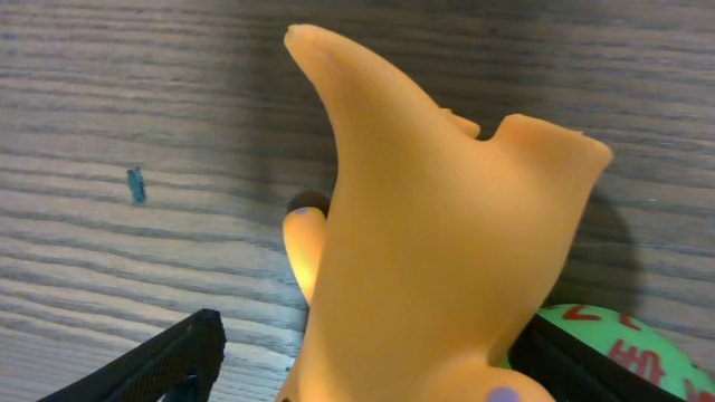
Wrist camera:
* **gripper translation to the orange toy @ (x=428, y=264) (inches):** right by 1; up by 1; back by 0
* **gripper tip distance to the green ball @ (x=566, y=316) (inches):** 3
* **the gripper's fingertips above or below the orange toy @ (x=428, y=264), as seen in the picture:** below
